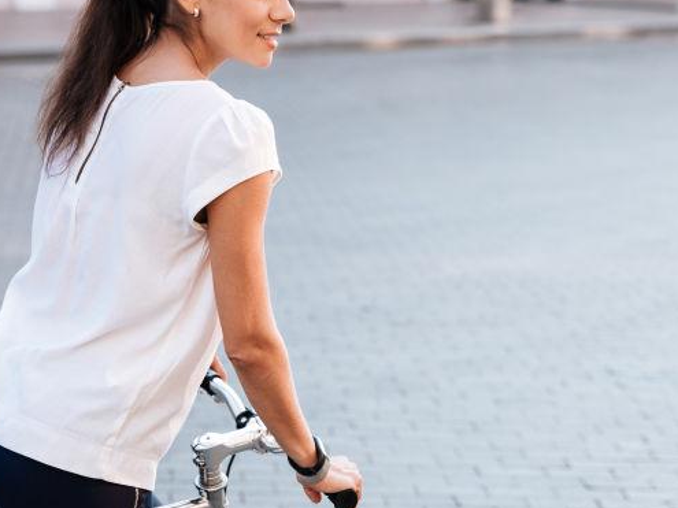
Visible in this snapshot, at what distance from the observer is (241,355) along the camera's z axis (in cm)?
218

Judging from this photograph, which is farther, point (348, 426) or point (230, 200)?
point (348, 426)

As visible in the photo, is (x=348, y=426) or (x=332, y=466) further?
(x=348, y=426)

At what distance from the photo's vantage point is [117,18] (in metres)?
2.25

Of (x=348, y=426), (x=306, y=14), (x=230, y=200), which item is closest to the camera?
(x=230, y=200)

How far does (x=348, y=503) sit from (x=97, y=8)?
2.88 ft

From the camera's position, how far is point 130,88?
2.19 metres

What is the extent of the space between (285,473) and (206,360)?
273 centimetres

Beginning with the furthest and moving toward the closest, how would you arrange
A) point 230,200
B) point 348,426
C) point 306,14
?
point 306,14
point 348,426
point 230,200

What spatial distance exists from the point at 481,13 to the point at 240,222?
899 inches

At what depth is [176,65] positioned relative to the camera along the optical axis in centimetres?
220

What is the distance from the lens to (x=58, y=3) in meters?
26.6

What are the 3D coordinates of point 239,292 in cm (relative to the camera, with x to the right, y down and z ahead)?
(-14, 6, 213)

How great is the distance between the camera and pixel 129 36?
7.39 feet

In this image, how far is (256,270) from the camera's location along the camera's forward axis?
7.02ft

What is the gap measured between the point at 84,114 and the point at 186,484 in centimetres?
278

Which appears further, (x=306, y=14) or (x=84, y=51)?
(x=306, y=14)

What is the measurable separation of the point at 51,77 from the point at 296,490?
2568 mm

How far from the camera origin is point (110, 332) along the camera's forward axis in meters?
2.16

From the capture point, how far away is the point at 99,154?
2163 millimetres

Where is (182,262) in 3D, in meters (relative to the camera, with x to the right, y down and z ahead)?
(-0.23, 0.01, 2.17)

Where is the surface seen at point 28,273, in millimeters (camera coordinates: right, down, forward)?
(-473, 29, 2249)

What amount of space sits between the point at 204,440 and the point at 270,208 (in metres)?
6.87
